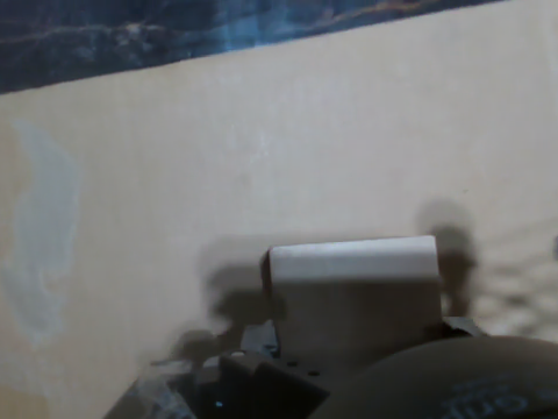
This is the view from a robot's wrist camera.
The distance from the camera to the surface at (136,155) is 27.1 cm.
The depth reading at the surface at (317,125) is 27.6 cm.
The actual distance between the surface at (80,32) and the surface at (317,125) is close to 13.2 cm.
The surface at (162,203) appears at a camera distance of 27.2 cm.
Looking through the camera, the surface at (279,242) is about 27.6 cm away.
